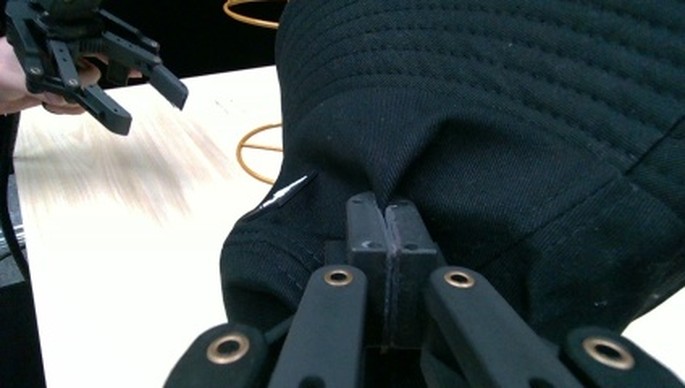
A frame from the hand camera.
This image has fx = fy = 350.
What's the camera depth reading for pixel <663, 159>? Use a full sentence. The distance from the camera to pixel <663, 159> is 8.3 cm.
So how far away from us is pixel <141, 160> in this picture? Use a full sentence. The range from the camera to pixel <141, 160> is 43.5 cm.
Estimate the camera's range to pixel <493, 303>. Use a full sentence. Relative to the camera, pixel <493, 303> sits at a depth of 6.3 cm.
Of pixel <487, 126> and pixel <428, 18>, which one is farther from the camera? Use a full sentence. For pixel <428, 18> versus pixel <487, 126>, the deeper object is pixel <428, 18>.
